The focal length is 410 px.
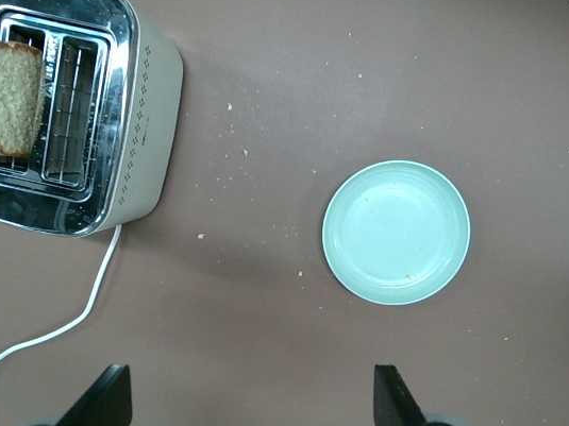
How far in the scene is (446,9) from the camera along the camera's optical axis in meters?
0.545

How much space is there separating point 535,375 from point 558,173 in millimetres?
293

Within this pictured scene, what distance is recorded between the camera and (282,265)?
1.930 feet

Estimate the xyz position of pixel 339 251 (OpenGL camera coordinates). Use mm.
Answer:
(76, -53, -572)

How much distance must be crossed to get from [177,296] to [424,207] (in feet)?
1.225

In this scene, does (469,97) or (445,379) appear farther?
(445,379)

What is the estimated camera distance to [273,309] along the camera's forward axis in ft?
1.954

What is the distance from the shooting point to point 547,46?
546 mm

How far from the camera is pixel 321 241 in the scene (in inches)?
22.94

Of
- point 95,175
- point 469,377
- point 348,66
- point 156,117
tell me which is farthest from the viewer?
point 469,377

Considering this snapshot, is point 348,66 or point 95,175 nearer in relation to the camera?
point 95,175

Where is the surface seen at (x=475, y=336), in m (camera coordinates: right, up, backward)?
(0.276, -0.178, -0.592)

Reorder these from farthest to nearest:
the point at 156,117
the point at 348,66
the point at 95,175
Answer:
the point at 348,66
the point at 156,117
the point at 95,175

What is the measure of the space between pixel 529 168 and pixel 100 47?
0.547m

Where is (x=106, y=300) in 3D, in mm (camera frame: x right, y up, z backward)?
(-262, -128, -600)

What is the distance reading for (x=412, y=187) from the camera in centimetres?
56.3

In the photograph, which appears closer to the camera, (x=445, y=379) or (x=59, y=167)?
(x=59, y=167)

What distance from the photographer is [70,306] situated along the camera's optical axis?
0.603 meters

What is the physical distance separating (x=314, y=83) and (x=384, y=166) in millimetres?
147

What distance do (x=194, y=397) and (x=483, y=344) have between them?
17.08 inches

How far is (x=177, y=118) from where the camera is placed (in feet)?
1.861

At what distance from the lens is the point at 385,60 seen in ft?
1.816

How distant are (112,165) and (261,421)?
1.450 ft
